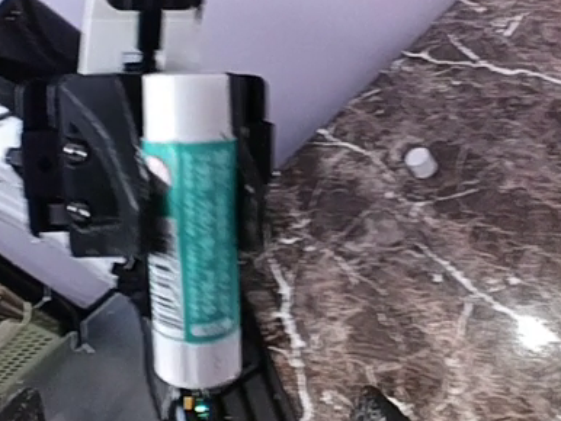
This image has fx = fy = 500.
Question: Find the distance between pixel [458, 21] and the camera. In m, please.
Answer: 0.611m

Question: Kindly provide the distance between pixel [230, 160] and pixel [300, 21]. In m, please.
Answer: 0.564m

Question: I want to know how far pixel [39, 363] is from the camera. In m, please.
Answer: 0.748m

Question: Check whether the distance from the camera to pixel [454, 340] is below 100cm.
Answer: yep

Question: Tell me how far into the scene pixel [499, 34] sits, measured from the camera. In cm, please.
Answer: 54.7cm

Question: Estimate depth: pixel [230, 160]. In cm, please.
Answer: 12.0cm

